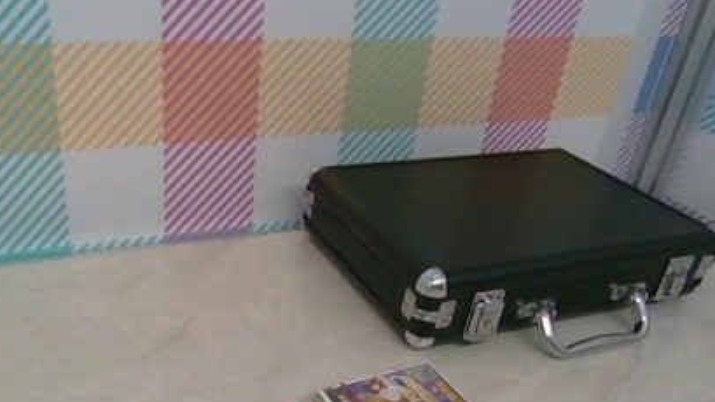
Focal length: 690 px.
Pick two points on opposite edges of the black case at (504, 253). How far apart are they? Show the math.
Actual span: about 31.4 cm
Opposite edges: (334, 253), (714, 253)
Span in pixels = 714 - 334 = 380 px
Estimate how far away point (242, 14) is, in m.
0.571
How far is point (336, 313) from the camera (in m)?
0.538
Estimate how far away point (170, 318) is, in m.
0.517
